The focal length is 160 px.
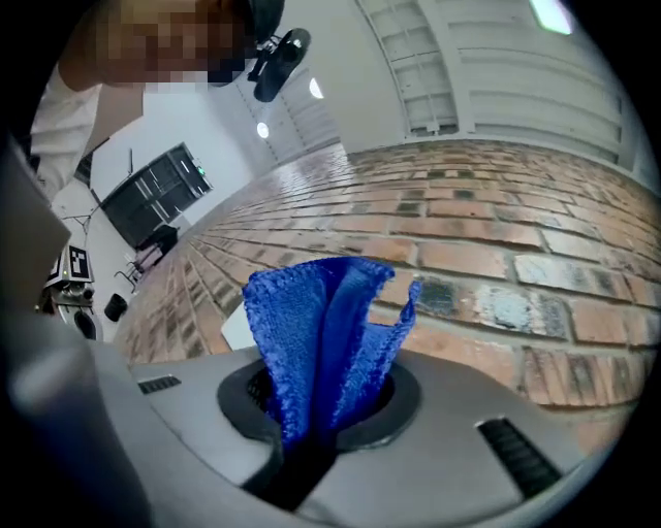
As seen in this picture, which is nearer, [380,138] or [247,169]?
[380,138]

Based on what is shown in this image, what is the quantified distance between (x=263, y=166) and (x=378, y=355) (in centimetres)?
543.5

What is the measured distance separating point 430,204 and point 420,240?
0.372ft

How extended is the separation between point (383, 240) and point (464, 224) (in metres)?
0.136

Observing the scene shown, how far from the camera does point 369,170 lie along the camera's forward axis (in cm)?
53.9

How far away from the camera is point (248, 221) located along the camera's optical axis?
25.94 inches

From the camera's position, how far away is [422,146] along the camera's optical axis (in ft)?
1.948

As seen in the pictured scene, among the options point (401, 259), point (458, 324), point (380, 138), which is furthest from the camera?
point (380, 138)

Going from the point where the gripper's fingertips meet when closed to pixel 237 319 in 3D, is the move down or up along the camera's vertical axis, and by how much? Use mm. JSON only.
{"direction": "down", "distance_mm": 40}

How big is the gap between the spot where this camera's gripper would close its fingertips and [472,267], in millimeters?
189

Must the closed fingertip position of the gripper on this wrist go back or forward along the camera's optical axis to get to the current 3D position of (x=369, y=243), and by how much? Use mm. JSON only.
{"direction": "forward", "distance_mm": 144}

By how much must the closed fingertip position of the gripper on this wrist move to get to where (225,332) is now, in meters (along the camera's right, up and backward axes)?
(-0.167, -0.063, -0.108)

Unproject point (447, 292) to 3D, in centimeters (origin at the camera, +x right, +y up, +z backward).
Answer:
(12.7, -3.3, -14.8)

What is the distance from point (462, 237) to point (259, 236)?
0.496 meters

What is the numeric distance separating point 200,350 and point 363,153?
45.40 inches

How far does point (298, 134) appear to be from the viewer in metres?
3.355

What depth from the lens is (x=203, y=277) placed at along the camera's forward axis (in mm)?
425

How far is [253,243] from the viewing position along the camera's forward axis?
1.440 ft

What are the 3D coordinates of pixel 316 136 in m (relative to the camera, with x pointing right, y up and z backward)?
(-0.388, 3.118, -3.259)

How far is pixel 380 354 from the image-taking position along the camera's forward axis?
0.221 feet

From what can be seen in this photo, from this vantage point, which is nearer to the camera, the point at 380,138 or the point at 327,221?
the point at 327,221

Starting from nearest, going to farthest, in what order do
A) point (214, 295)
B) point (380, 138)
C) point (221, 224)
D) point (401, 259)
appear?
point (401, 259), point (214, 295), point (380, 138), point (221, 224)

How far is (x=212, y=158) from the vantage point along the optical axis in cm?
295.3

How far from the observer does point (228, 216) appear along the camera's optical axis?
105.2cm

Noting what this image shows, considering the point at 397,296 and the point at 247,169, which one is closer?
the point at 397,296

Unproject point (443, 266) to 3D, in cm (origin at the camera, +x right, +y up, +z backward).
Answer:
(13.9, -0.6, -17.1)

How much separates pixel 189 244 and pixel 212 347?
1.373 metres
